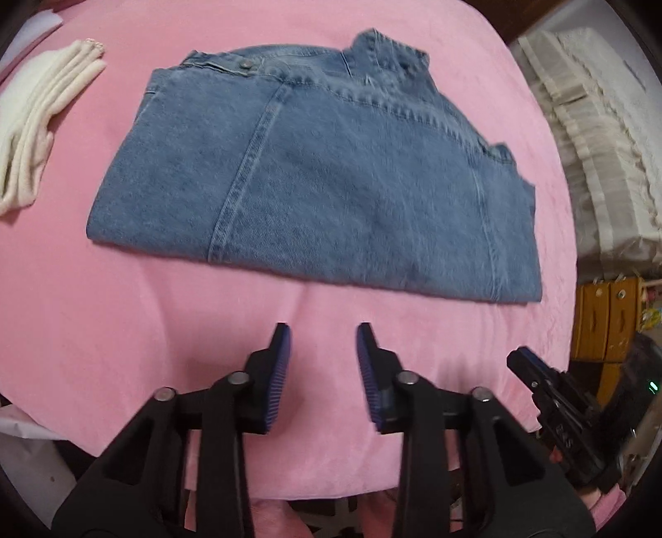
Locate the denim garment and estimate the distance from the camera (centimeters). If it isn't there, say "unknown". column 332, row 186, 24.3 cm
